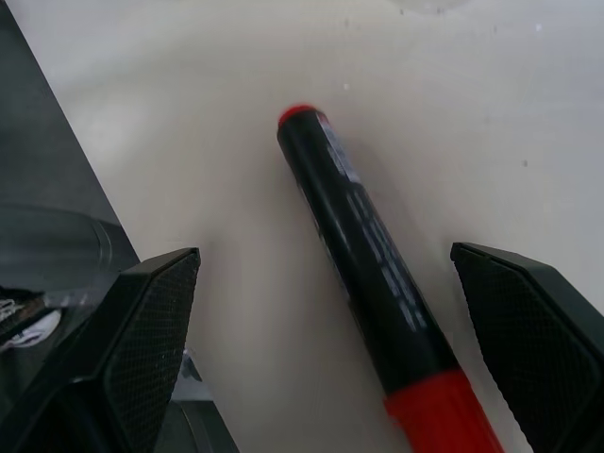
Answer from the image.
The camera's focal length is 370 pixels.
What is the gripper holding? The gripper isn't holding anything.
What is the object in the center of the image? It is a marker with a black barrel and a red cap.
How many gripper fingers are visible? Two.
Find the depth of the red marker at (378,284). 3.7 in.
